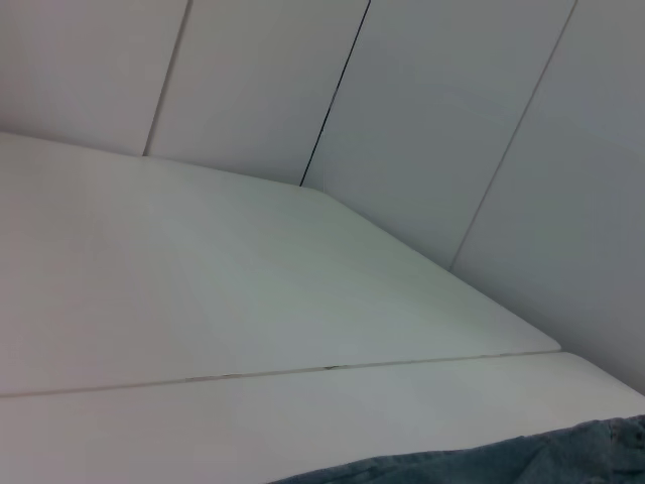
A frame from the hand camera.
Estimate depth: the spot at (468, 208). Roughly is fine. 106cm, roughly.
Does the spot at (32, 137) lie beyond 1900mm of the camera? No
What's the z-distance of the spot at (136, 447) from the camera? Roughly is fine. Somewhere near 36cm.
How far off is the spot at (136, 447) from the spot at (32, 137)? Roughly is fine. approx 65cm
